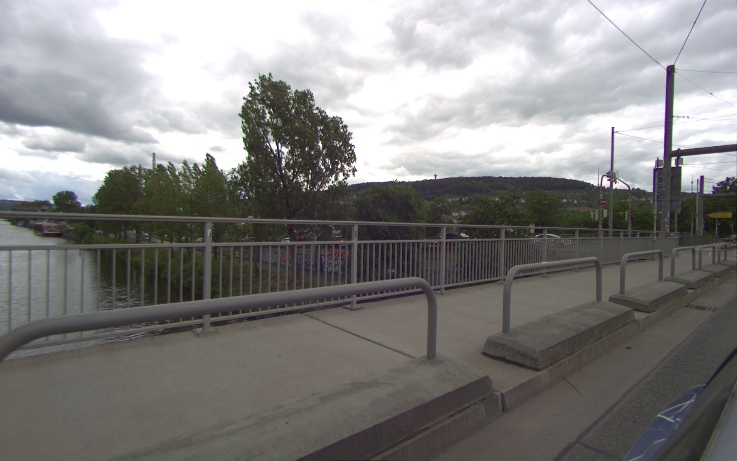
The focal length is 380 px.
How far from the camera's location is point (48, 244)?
352 cm

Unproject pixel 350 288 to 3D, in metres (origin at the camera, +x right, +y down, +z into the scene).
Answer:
(-1.19, 5.48, 34.75)

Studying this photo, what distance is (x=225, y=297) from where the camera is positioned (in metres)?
50.5

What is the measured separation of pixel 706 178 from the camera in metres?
44.1

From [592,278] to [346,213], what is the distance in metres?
38.6

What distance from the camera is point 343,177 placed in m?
53.9

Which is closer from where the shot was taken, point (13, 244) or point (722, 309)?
point (13, 244)

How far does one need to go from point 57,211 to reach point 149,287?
1.08 meters

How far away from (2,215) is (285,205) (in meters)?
41.4

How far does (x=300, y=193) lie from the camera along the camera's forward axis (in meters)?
43.1

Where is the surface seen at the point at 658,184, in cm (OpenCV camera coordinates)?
(1679, -226, 2169)

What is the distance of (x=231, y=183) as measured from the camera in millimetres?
54904

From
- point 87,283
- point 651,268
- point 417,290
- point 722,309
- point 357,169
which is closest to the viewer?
point 87,283

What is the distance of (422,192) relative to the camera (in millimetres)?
38867

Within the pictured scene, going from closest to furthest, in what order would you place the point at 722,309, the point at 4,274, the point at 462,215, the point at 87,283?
the point at 4,274 < the point at 87,283 < the point at 722,309 < the point at 462,215

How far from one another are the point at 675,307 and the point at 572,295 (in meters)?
1.79

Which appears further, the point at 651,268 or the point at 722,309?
the point at 651,268

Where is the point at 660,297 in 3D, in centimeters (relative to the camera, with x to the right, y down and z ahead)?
(522, 120, 671)

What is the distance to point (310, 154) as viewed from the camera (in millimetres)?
43839

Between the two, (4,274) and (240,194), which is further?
(240,194)

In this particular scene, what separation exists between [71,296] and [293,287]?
45.6 meters

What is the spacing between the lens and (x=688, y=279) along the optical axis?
9187mm

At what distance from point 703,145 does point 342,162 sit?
1340 inches
